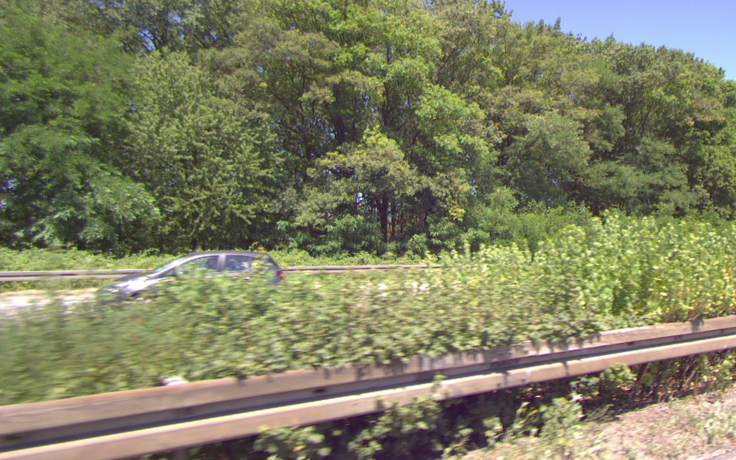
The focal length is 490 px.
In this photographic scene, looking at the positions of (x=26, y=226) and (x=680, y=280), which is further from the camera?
(x=26, y=226)

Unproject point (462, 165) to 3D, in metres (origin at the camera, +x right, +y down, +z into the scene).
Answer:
(7.14, -4.70, 36.78)

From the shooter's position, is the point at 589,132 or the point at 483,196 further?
the point at 589,132

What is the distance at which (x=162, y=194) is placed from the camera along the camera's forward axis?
27.1 metres

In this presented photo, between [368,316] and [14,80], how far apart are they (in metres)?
26.2

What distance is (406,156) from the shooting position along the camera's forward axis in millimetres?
34875

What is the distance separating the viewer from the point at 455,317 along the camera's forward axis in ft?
10.6

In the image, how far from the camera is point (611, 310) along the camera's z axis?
437cm

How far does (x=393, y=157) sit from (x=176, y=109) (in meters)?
11.9

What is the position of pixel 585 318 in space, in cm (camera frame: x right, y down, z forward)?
(163, 64, 356)

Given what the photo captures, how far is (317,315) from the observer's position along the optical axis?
8.88 ft

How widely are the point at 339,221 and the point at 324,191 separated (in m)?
1.86

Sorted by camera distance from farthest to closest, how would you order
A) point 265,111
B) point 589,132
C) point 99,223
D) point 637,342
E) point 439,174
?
point 589,132 > point 439,174 > point 265,111 > point 99,223 > point 637,342

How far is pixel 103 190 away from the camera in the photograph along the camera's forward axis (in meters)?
23.4

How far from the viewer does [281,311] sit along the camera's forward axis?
3.22m

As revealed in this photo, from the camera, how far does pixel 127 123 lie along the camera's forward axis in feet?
85.3

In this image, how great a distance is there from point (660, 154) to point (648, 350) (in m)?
50.2

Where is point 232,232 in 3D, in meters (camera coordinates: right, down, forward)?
(-7.87, 0.11, 29.89)

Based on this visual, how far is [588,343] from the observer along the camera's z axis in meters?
3.66

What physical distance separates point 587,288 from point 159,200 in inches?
1038

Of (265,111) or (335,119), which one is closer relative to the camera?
(265,111)

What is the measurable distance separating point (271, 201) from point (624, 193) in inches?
1466

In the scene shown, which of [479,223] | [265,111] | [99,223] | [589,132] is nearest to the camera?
[99,223]
